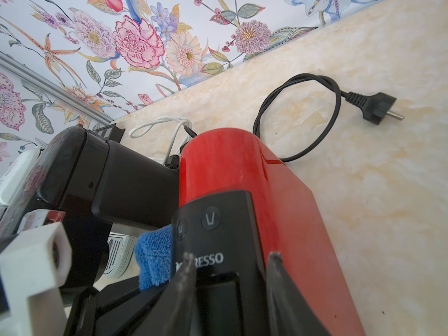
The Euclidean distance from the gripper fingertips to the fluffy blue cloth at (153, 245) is 81 millimetres.
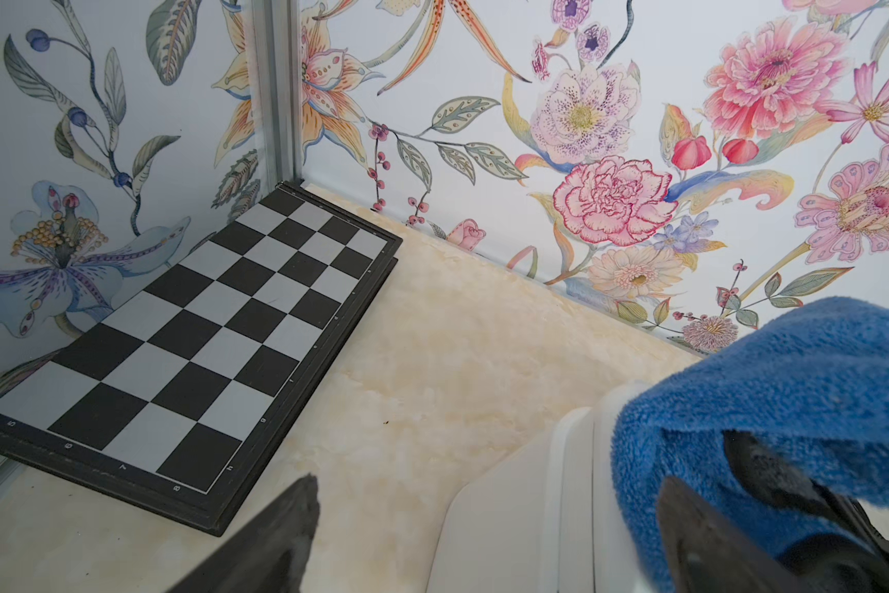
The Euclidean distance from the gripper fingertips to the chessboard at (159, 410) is 288 millimetres.
